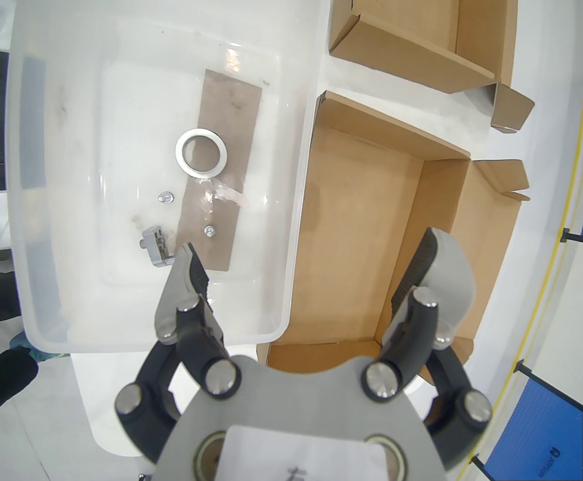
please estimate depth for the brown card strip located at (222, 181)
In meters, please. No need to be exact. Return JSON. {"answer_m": 0.25}
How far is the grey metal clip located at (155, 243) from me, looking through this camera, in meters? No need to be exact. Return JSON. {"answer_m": 0.22}
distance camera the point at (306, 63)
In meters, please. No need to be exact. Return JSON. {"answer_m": 0.19}
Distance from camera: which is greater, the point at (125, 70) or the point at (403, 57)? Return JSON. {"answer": "point at (403, 57)"}
